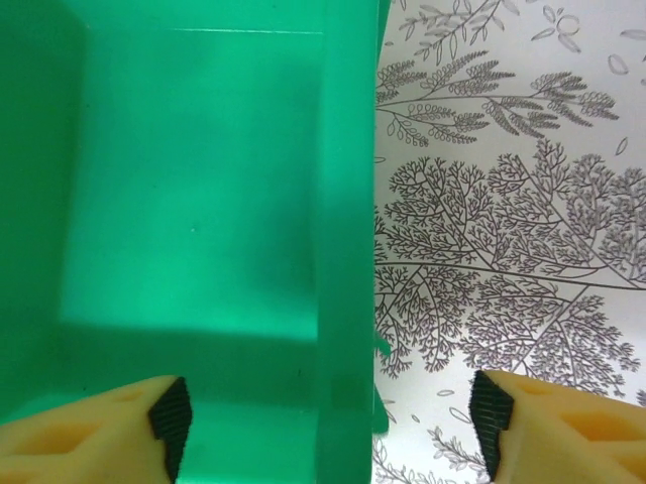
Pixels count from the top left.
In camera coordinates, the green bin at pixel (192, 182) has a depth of 15.0 cm.
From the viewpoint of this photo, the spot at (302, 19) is 14.4 cm away.
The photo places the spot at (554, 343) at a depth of 14.4 cm.
